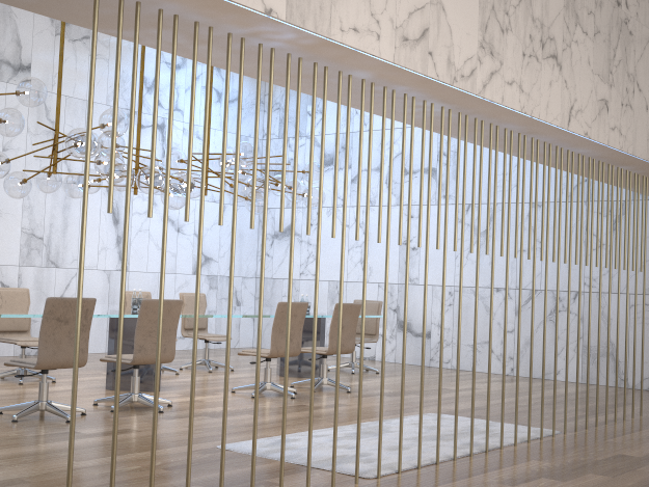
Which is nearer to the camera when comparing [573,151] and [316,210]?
[573,151]

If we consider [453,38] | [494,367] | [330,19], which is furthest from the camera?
[494,367]

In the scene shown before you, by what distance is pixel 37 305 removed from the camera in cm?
934

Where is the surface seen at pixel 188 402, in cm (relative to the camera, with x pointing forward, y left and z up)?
(880, 131, -153)

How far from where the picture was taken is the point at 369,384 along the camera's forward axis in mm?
11256

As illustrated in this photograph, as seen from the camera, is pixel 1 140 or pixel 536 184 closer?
pixel 536 184

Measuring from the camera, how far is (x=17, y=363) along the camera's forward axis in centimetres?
733

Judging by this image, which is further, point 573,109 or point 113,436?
point 573,109

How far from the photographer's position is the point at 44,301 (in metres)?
12.9

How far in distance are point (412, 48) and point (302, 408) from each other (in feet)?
14.2

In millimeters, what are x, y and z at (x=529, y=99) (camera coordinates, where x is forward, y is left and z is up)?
(6837, -1493, 1058)

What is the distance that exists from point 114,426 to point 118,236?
10.2 metres

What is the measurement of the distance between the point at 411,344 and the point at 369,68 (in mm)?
9408

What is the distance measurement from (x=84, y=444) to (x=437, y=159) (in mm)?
9193

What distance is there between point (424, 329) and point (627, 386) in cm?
725

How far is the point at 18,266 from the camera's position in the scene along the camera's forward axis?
41.1ft

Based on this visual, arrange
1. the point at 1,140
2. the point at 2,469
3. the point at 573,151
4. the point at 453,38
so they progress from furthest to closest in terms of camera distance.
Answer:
1. the point at 1,140
2. the point at 573,151
3. the point at 453,38
4. the point at 2,469

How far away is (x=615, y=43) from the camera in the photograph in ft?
27.0

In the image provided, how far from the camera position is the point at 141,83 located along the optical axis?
9707mm

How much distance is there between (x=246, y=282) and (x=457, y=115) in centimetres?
980

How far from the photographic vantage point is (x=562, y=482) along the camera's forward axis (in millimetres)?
6010

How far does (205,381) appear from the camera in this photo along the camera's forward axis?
34.9 ft

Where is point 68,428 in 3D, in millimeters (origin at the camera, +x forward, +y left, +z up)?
(6973, 1967, -1418)
